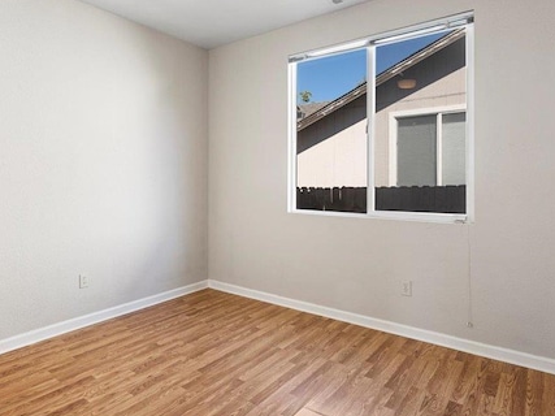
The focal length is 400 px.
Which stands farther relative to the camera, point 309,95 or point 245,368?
point 309,95

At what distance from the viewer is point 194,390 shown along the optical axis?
2.48 m

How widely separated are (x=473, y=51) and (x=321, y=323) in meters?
2.56

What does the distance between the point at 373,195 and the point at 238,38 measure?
2280 mm

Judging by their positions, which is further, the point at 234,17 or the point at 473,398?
the point at 234,17

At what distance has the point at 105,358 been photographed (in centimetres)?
285

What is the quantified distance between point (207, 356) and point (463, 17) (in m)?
3.24

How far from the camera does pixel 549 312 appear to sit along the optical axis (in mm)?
2922

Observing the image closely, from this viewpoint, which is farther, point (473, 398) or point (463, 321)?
point (463, 321)

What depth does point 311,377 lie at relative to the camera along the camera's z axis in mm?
2729

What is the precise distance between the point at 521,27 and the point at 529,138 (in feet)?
2.57

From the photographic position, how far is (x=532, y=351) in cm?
298

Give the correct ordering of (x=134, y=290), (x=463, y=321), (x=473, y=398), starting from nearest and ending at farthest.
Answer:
(x=473, y=398) < (x=463, y=321) < (x=134, y=290)

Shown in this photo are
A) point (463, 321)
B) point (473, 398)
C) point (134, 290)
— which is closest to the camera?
point (473, 398)

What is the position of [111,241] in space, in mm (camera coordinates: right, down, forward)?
(-1586, 314, 3631)

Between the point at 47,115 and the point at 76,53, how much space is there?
624 millimetres

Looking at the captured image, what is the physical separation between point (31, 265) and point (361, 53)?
11.3 ft

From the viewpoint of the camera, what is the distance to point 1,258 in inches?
112

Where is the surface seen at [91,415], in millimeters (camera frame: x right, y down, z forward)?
(-1052, 1167, 2185)

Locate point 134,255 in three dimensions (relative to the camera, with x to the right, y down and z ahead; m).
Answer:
(-1.44, 0.47, 3.86)

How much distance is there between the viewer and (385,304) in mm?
3567

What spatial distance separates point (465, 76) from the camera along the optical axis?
10.5 ft

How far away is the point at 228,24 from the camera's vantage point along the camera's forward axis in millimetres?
3899
